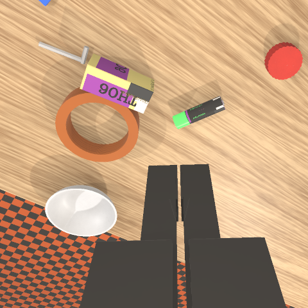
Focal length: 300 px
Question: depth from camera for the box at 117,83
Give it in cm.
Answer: 33cm

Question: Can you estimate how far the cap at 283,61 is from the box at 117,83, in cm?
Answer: 19cm

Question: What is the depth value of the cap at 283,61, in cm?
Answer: 33cm

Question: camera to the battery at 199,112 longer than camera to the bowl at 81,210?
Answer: nope

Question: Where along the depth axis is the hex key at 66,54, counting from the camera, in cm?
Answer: 35cm

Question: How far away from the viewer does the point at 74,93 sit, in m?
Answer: 0.36m

